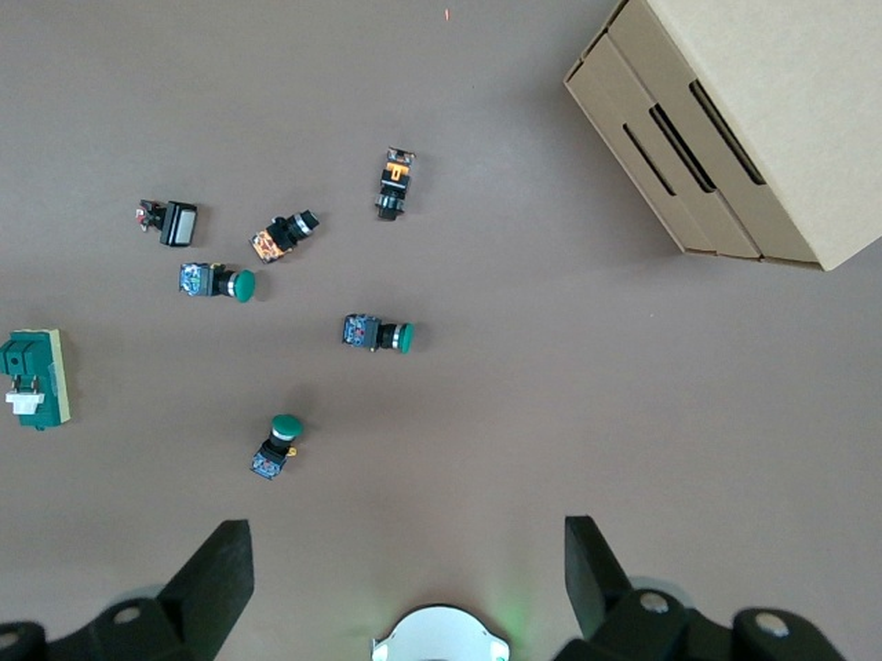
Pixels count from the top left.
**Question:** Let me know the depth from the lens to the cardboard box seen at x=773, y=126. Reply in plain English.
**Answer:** 35.8 centimetres.

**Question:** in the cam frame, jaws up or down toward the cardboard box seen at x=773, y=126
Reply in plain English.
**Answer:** Move the hand up.

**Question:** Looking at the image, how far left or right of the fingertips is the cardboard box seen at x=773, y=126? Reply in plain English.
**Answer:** 23.6 centimetres right to line up with the cardboard box seen at x=773, y=126.

